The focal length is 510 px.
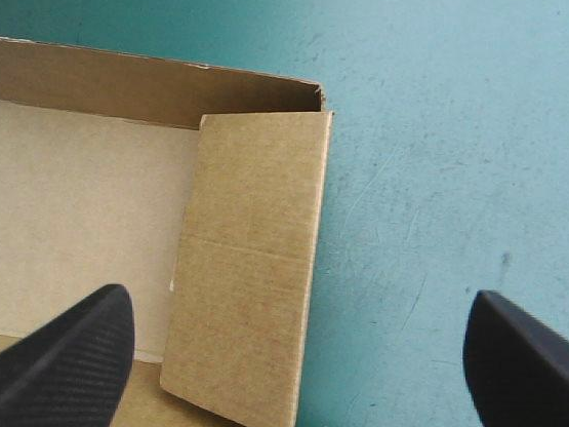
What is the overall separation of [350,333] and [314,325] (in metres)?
0.03

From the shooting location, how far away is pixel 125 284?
39.0 cm

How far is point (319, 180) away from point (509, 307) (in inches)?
6.22

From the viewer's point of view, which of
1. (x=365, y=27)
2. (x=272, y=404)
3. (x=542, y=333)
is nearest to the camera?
(x=542, y=333)

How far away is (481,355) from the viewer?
0.11 metres

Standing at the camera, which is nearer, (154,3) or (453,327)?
(453,327)

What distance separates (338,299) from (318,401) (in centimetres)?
7.3

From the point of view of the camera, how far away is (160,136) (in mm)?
411

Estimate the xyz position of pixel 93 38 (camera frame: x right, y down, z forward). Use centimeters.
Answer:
(-16.4, -15.0, 43.5)

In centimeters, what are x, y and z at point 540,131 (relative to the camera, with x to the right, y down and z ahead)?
(20.4, -6.5, 39.9)

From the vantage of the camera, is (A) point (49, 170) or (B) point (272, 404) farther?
(A) point (49, 170)

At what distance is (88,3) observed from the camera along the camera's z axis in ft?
1.45

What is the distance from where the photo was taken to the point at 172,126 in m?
0.41

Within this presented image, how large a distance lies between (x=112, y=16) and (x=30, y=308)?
249mm

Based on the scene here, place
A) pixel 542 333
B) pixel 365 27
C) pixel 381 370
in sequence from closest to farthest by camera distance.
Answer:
1. pixel 542 333
2. pixel 381 370
3. pixel 365 27

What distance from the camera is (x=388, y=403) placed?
14.43 inches

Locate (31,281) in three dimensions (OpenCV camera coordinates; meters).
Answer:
(-0.191, 0.051, 0.392)

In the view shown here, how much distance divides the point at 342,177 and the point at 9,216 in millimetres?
262

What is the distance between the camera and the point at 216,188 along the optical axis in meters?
0.31

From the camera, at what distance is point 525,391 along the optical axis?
0.10 metres

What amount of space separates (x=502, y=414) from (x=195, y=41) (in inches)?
15.55

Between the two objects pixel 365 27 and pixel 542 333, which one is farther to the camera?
pixel 365 27

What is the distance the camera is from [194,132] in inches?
16.21
